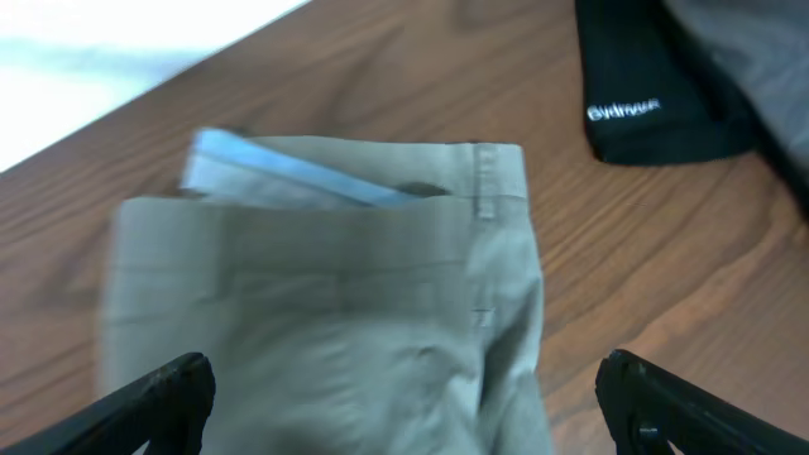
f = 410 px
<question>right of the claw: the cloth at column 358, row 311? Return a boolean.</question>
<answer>False</answer>
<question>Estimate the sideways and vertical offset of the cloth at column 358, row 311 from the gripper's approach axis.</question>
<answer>Left 2.5 centimeters, down 6.0 centimeters.</answer>
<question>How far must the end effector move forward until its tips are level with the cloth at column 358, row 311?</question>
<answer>10.1 centimeters.</answer>
